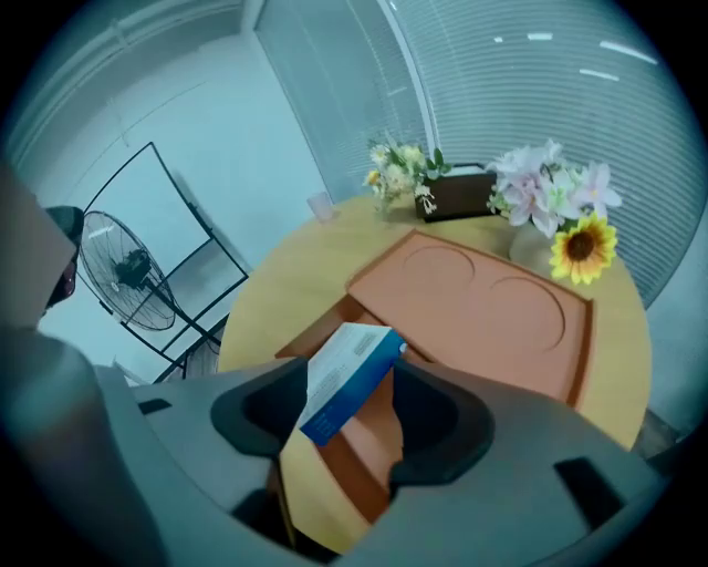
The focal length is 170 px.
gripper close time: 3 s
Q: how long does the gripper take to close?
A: 3 s
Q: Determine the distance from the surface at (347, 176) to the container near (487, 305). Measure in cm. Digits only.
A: 137.8
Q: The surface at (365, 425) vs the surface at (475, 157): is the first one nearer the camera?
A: yes
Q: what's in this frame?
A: A gripper holds a small box over a round table with an orange-brown tray and artificial-looking flowers, with a fan standing off to the left.
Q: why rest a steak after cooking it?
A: Resting lets the juices settle so less runs out when you cut it.
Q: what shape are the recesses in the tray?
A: They're circular.
